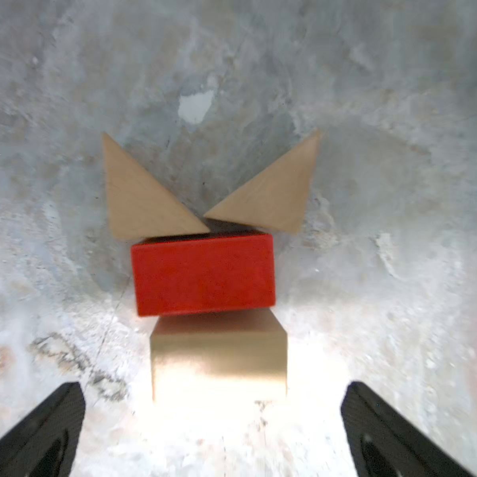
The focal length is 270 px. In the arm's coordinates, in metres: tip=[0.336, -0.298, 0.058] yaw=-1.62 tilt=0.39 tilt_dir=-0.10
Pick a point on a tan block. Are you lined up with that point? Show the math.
Tan block: at (217, 355)
Going straight down, the gripper lands at: (209, 362)
Error right in the picture ≈ 0.003 m
Error up in the picture ≈ 0.003 m
Picture right, in the arm's axes = (cos(yaw), sin(yaw)) = (cos(-1.62), sin(-1.62)) = (-0.049, -0.999)
Picture up, in the arm's axes = (-sin(yaw), cos(yaw)) = (0.999, -0.049)
Move = error right * picture right + error up * picture up = 0.003 * (-0.049, -0.999) + 0.003 * (0.999, -0.049) = (0.003, -0.003) m
Goal = tip + move = (0.336, -0.298) + (0.003, -0.003) = (0.339, -0.301) m
Distance to move = sqrt(0.003^2 + (-0.003)^2) = 0.004 m
Lined up (within 0.02 m)? 0.004 < 0.02, so yes
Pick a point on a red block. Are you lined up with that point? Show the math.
Red block: at (203, 272)
Going straight down, the gripper lands at: (209, 362)
Error right in the picture ≈ -0.003 m
Error up in the picture ≈ 0.038 m
Picture right, in the arm's axes = (cos(yaw), sin(yaw)) = (cos(-1.62), sin(-1.62)) = (-0.049, -0.999)
Picture up, in the arm's axes = (-sin(yaw), cos(yaw)) = (0.999, -0.049)
Move = error right * picture right + error up * picture up = -0.003 * (-0.049, -0.999) + 0.038 * (0.999, -0.049) = (0.038, 0.001) m
Goal = tip + move = (0.336, -0.298) + (0.038, 0.001) = (0.374, -0.297) m
Distance to move = sqrt(0.038^2 + 0.001^2) = 0.038 m
Lined up (within 0.02 m)? 0.038 >= 0.02, so no
